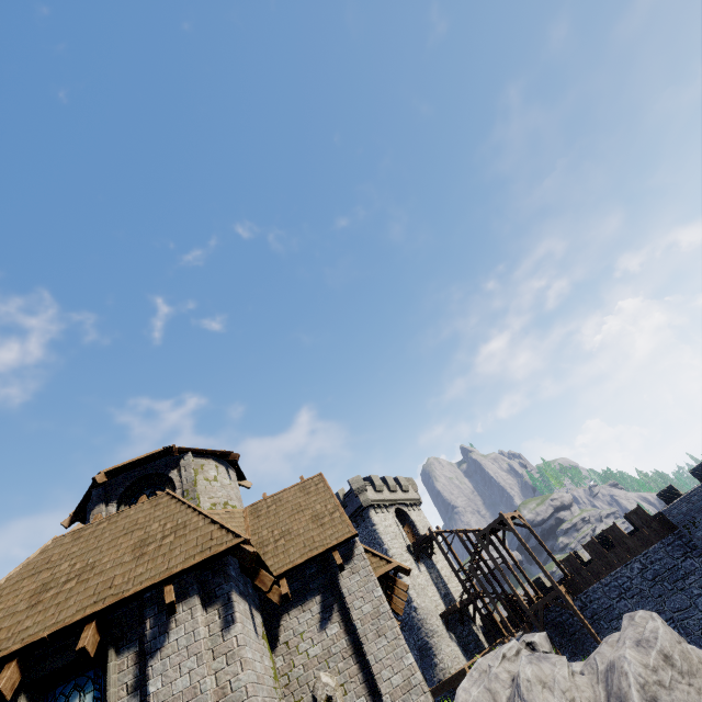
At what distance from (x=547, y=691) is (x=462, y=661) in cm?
3079

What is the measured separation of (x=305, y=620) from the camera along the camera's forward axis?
359 inches

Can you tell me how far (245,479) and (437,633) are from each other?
23.7 metres

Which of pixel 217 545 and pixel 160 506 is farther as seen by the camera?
pixel 160 506

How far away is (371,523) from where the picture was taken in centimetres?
3475

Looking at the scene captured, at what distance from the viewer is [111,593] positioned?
22.5 ft

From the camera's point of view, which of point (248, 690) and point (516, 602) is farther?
point (516, 602)

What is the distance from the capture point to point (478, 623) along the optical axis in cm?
3281

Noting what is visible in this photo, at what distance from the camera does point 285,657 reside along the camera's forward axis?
8.60 meters

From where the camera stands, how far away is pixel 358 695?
26.5 feet

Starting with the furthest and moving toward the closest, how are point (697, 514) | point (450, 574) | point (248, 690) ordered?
point (450, 574) → point (697, 514) → point (248, 690)

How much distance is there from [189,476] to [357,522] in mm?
27119

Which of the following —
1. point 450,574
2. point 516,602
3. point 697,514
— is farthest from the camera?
point 450,574

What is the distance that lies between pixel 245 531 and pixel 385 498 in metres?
29.0

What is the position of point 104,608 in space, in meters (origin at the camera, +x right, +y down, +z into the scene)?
(-4.57, 4.77, 6.51)

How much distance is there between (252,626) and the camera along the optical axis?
769cm

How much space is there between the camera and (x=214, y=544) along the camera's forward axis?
743cm

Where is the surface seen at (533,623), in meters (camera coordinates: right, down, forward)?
(13.95, 20.82, 26.81)

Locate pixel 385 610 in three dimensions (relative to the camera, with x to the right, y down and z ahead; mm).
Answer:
(888, 6669, 9023)

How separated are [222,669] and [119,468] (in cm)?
883

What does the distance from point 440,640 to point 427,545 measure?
8.85m

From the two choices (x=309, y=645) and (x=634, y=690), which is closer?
(x=634, y=690)

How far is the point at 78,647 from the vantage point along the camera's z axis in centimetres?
597
